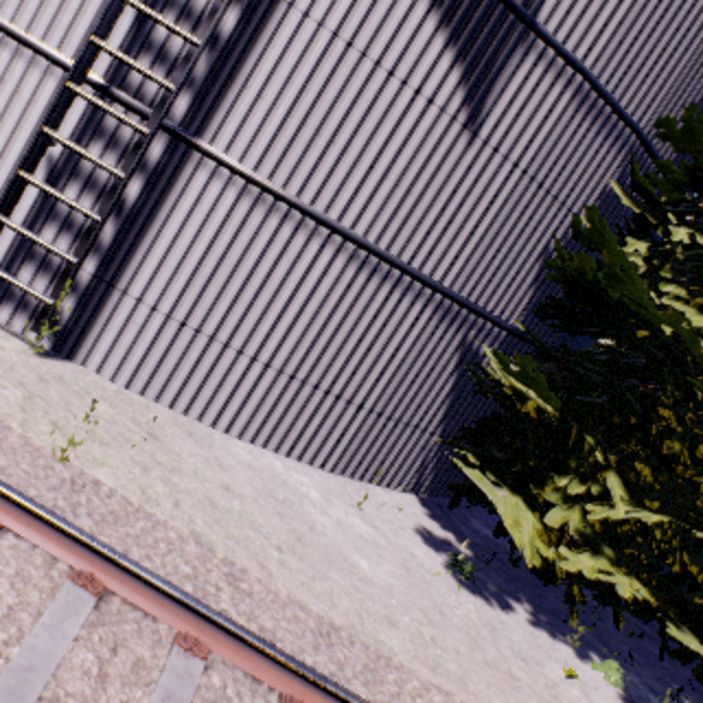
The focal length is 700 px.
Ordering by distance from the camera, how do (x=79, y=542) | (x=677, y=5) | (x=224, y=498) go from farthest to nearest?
(x=677, y=5), (x=224, y=498), (x=79, y=542)

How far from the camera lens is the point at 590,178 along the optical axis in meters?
9.26

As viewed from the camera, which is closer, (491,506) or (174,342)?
(174,342)

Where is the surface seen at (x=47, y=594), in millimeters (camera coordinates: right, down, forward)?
(-1854, 1450, 4302)

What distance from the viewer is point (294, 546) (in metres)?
7.04

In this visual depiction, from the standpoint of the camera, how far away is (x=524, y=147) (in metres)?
8.41

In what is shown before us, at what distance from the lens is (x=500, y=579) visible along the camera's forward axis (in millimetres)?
9609

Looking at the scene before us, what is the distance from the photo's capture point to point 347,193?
7790 mm

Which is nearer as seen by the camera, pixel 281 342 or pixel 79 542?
pixel 79 542

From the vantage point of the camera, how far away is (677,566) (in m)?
8.49

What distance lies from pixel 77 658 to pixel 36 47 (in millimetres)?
5849

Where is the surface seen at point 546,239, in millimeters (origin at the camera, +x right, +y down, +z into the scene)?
(2560, -1524, 9387)

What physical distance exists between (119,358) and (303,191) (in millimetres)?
2787

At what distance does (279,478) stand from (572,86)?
581 cm

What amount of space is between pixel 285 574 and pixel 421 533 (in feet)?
10.8

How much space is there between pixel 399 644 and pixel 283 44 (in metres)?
5.94

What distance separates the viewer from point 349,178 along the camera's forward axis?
25.4ft

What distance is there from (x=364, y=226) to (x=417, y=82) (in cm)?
170

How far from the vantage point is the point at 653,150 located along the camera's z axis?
973 centimetres

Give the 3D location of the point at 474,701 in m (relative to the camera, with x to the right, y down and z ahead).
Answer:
(1.04, 3.00, 6.54)

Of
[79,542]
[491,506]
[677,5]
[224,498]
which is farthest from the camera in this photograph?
[491,506]

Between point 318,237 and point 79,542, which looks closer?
point 79,542

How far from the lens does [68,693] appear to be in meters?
3.82
